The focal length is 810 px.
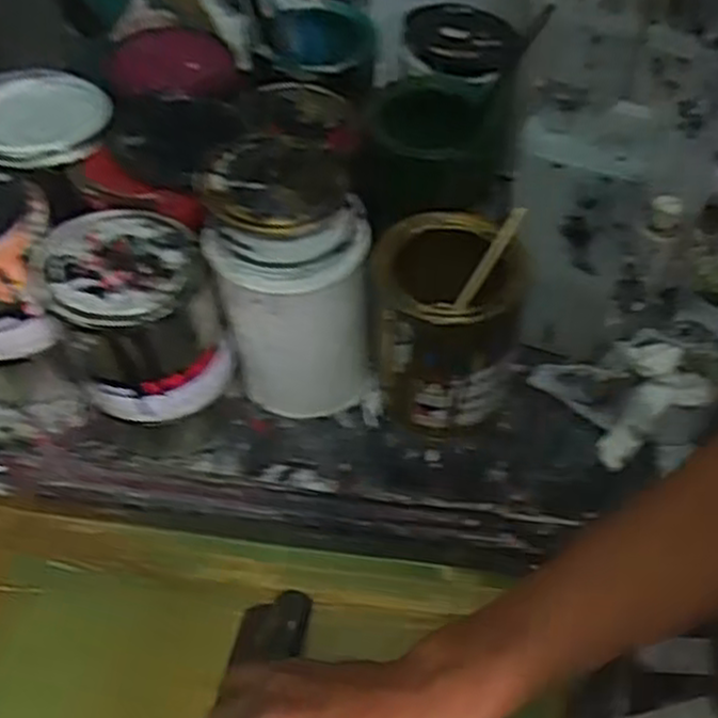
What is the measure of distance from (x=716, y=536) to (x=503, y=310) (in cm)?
24.4

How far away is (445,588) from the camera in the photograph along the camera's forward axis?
1.730 ft

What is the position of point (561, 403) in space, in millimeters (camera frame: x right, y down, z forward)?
(175, 39, 679)

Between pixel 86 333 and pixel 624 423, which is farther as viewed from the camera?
pixel 624 423

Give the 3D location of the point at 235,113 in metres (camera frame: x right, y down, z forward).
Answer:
(-0.088, -0.179, 0.676)

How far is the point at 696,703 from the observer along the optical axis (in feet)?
1.639

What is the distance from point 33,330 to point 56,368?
0.057m

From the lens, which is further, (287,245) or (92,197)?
(92,197)

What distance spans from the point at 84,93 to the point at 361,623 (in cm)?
46.3

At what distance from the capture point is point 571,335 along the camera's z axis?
29.17 inches

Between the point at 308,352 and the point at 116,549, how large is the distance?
203mm

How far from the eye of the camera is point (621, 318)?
739 millimetres

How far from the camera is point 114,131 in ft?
2.207

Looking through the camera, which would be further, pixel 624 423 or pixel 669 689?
pixel 624 423

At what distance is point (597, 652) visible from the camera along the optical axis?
368 millimetres

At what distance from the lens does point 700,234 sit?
2.649 ft

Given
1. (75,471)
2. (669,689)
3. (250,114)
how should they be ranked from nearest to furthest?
(669,689), (75,471), (250,114)

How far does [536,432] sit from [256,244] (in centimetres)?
26.3

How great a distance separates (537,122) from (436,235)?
0.105m

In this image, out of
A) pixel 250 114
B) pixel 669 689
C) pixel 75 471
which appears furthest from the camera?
pixel 250 114

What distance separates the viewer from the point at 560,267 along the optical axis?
25.54 inches

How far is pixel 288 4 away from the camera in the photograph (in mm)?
786

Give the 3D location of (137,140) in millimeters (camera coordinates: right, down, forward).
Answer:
(-157, -153, 660)
